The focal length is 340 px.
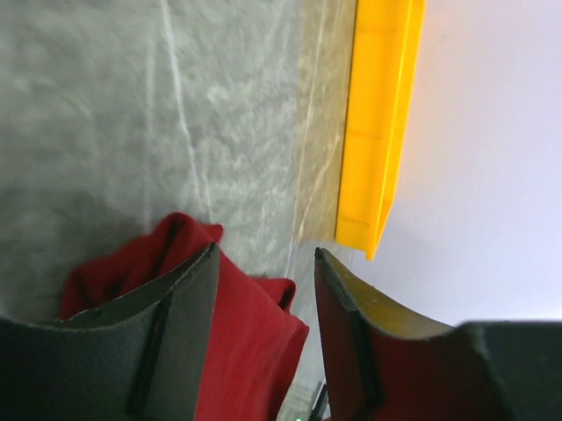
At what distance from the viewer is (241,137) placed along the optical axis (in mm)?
212

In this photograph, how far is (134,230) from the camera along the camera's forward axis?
145 millimetres

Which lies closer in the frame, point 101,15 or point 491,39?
point 101,15

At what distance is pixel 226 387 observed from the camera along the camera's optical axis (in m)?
0.216

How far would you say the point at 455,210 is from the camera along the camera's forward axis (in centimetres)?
67.6

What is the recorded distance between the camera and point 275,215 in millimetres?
288

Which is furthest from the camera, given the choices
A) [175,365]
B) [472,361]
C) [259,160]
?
[259,160]

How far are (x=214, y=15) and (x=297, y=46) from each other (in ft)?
0.375

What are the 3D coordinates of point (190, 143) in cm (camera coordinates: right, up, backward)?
(-4.4, 3.4, -16.7)

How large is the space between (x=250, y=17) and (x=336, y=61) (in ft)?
0.650

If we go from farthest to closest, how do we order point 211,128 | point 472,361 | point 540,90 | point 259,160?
point 540,90 > point 259,160 > point 211,128 > point 472,361

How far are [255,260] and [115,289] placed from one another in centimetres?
14.3

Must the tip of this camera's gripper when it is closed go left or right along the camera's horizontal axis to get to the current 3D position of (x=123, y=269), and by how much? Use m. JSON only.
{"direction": "left", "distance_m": 0.056}

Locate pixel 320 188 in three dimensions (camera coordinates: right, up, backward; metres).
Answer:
(0.049, 0.029, -0.406)

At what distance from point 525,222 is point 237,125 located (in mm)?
648

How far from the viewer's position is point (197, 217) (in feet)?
0.606

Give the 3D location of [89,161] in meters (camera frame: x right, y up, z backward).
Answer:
(-0.066, 0.018, -0.119)

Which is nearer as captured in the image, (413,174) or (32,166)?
(32,166)

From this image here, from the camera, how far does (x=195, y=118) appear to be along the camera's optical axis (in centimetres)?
16.8

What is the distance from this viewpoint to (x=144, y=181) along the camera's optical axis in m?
0.144

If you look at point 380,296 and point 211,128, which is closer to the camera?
point 380,296

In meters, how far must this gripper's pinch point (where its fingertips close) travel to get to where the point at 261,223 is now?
0.116

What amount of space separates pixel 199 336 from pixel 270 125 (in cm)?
16.9

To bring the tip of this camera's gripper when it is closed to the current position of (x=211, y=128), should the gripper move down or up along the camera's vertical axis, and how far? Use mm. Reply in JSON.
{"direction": "up", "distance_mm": 62}

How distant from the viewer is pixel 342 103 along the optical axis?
1.392 ft

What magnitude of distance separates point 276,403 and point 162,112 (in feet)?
0.915

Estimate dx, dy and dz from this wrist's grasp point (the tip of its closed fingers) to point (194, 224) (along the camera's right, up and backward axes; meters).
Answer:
(-0.035, 0.012, -0.017)
